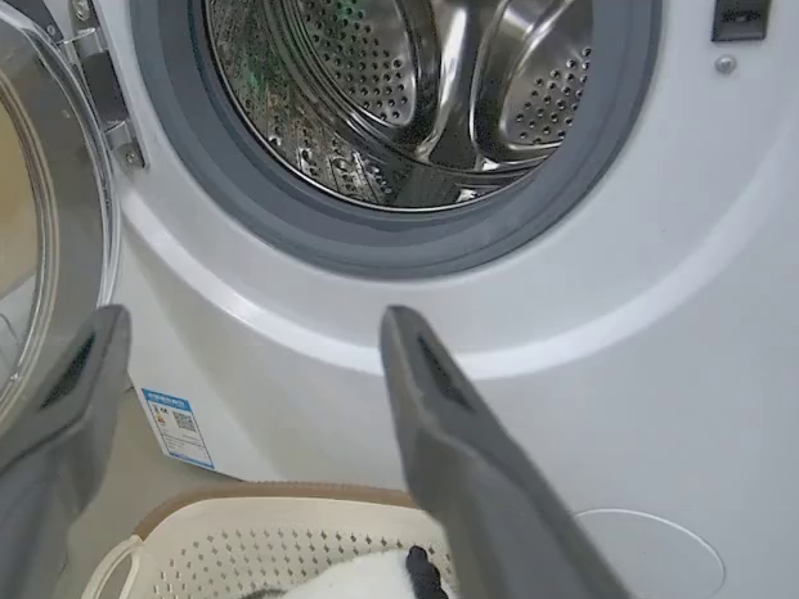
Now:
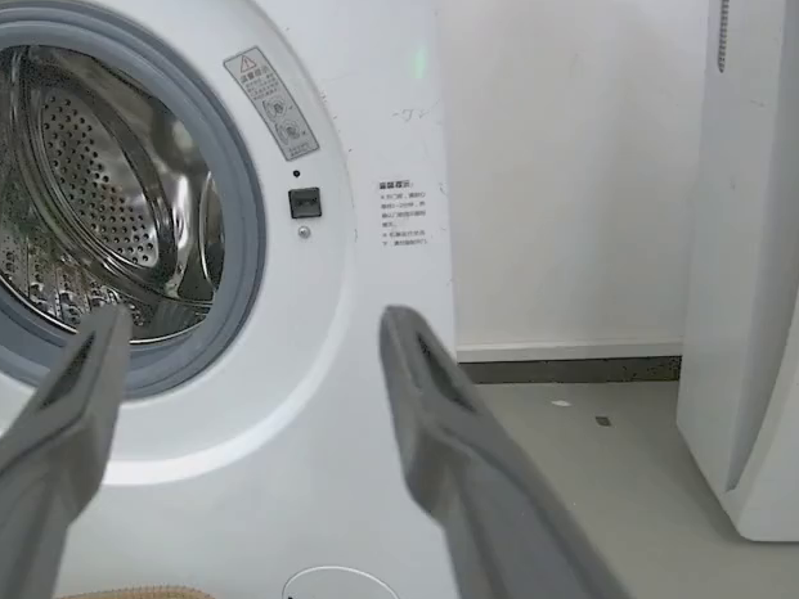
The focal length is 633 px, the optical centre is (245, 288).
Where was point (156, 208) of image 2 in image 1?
[419, 52]
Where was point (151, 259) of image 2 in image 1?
[403, 115]
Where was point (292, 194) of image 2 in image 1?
[721, 3]
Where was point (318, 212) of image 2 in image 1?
[759, 33]
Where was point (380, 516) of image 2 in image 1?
[729, 467]
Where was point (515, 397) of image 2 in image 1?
out of view
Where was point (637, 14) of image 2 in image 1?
out of view
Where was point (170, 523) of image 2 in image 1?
hidden
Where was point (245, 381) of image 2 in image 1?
[568, 272]
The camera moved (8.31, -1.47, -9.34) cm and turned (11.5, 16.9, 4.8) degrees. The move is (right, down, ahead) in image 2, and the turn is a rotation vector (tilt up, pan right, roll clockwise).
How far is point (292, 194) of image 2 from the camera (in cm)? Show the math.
Match in image 1: (721, 3)
Lens distortion: too large to triangulate
Depth by eye ~ 45.4 cm
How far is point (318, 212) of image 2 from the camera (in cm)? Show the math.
Match in image 1: (759, 33)
Lens distortion: too large to triangulate
Depth by eye ~ 45.4 cm
